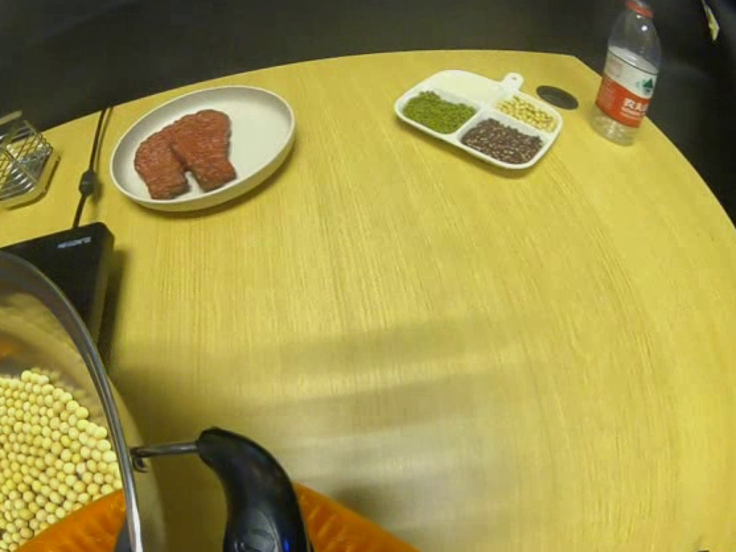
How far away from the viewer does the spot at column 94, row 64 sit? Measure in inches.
Roughly 17.7 in.
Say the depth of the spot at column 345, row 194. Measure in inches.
Around 15.0 in.
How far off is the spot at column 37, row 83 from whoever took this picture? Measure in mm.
Its depth is about 434 mm.
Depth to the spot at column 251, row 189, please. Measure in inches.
It's roughly 15.4 in from the lens.
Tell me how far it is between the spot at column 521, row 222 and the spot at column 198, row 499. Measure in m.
Roughly 0.347 m in a straight line.
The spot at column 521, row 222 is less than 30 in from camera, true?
Yes
